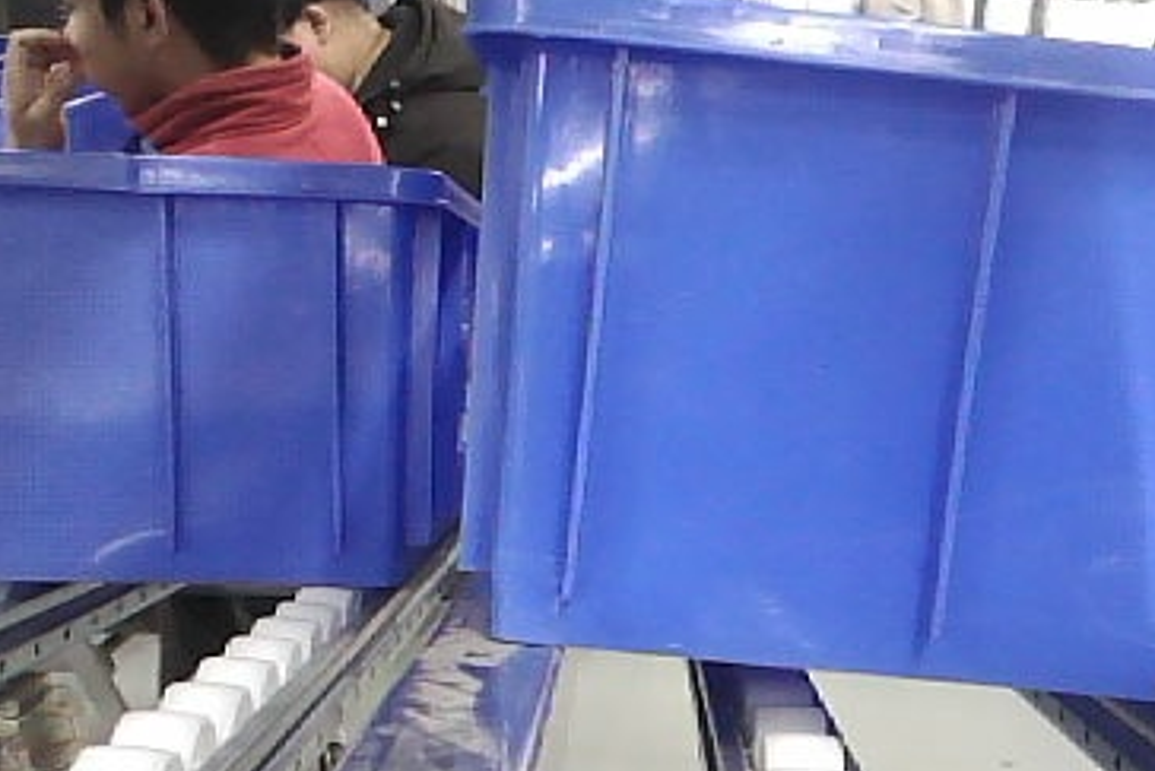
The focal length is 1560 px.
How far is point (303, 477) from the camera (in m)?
0.676
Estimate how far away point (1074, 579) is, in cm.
43.8
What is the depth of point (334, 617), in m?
0.668
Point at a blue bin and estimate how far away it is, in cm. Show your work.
Location: (125, 369)
Opposite edges: (75, 576), (84, 158)
Apparent size = sqrt((84 - 75)**2 + (576 - 158)**2) = 418 px
True size ~ 17.5 cm
Depth = focal length * true size / apparent size = 1560 * 17.5 / 418 = 65.3 cm
